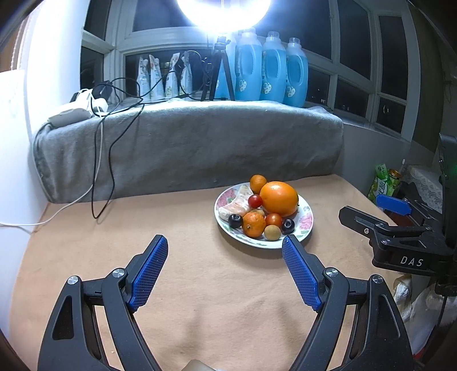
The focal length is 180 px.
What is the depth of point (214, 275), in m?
0.224
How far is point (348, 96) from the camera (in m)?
1.135
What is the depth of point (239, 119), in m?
0.334
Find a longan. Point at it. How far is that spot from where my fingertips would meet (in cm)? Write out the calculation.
Where the fingertips would meet: at (224, 235), depth ~ 13.1 cm
Longan: at (272, 232), depth ~ 25.9 cm
Ahead = object depth - fingertip depth = 25.9 - 13.1 = 12.8 cm
Right of the fingertips ~ 7.3 cm
Down from the fingertips ~ 3.1 cm
Total distance = sqrt(ahead**2 + right**2 + down**2) = sqrt(12.8**2 + 7.3**2 + 3.1**2) = 15.1 cm
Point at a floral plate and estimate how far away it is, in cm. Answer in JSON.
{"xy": [306, 225], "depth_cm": 27.1}
